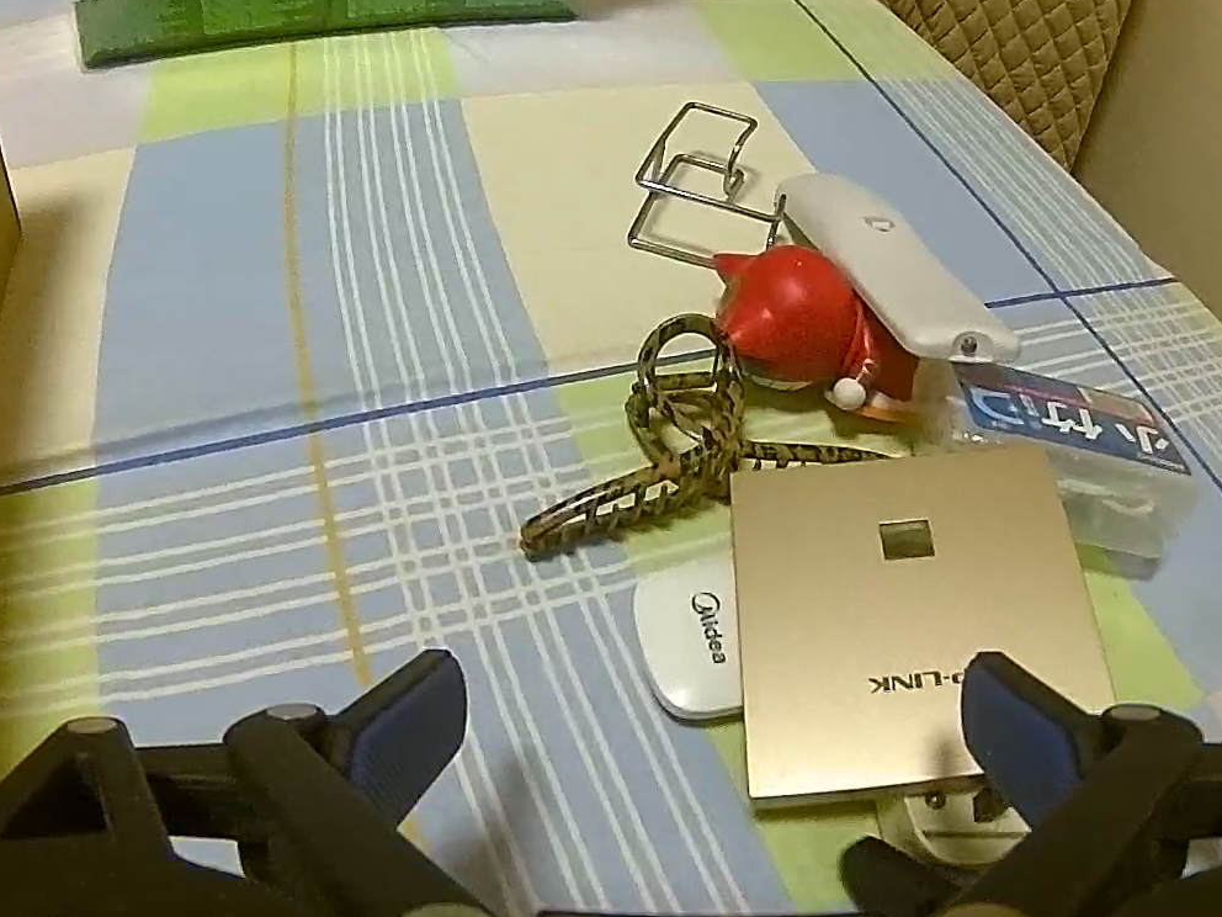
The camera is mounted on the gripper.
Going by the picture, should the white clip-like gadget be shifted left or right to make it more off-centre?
right
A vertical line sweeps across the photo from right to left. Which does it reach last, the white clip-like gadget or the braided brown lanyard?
the braided brown lanyard
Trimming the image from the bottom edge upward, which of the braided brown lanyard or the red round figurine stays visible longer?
the red round figurine
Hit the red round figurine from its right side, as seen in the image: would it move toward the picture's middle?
yes
